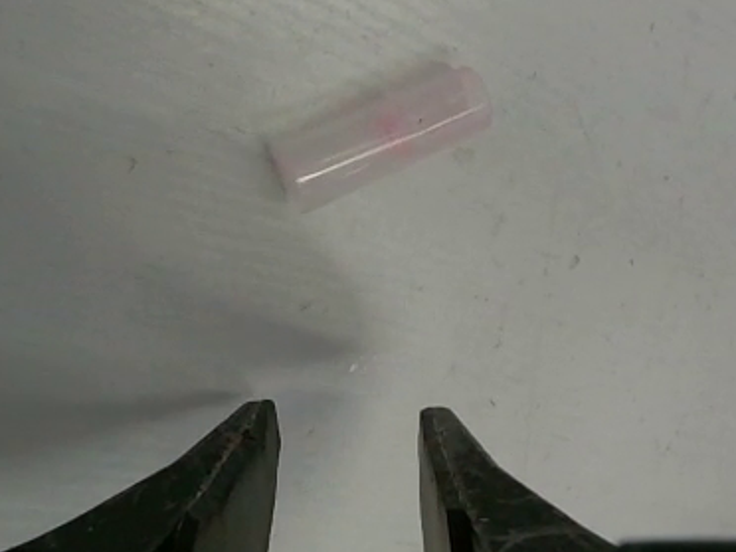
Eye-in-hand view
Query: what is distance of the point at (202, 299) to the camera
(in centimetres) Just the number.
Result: 14.7
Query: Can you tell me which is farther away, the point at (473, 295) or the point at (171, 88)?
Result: point at (473, 295)
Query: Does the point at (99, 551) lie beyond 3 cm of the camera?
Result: Yep.
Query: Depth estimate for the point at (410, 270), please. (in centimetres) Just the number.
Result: 16.2
